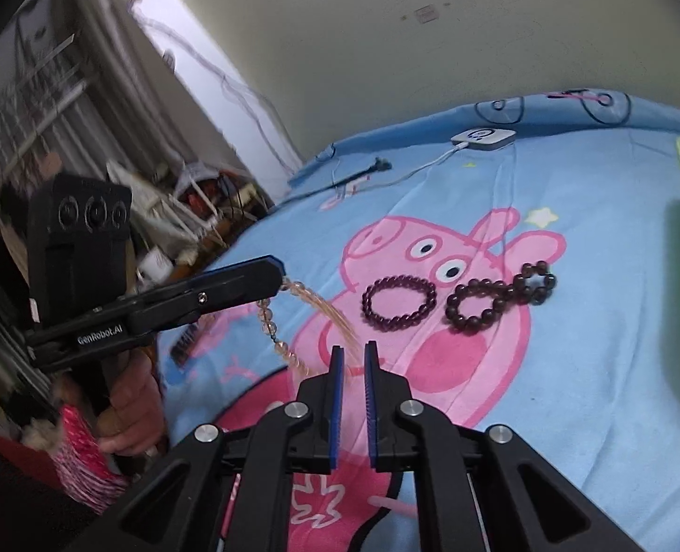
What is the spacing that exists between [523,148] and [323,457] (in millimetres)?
362

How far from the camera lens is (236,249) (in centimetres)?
56.1

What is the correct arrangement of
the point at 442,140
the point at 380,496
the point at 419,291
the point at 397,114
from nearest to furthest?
the point at 380,496 → the point at 419,291 → the point at 442,140 → the point at 397,114

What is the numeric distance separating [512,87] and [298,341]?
1.374ft

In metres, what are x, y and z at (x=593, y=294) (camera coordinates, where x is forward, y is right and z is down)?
(0.119, 0.147, 0.010)

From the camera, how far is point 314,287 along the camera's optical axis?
0.963 ft

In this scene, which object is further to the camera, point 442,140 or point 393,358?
point 442,140

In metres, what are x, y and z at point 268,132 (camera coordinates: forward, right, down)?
(0.735, -0.208, -0.411)

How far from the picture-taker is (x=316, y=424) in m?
0.074

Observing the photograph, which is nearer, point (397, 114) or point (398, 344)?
point (398, 344)

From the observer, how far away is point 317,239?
0.375 meters

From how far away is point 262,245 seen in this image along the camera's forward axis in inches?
19.21

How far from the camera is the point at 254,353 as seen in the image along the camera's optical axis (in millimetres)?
269

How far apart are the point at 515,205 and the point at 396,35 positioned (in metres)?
0.343

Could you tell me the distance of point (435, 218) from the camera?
0.875ft

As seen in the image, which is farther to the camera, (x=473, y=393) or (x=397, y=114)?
(x=397, y=114)

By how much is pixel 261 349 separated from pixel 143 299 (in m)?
0.176

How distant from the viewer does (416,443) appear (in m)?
0.065

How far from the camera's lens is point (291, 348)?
24.2 cm

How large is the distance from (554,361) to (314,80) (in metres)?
0.644

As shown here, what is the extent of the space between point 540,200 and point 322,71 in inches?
19.84

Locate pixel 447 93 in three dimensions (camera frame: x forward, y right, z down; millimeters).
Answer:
(362, 165, -287)

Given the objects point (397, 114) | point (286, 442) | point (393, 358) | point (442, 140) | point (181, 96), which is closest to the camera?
point (286, 442)
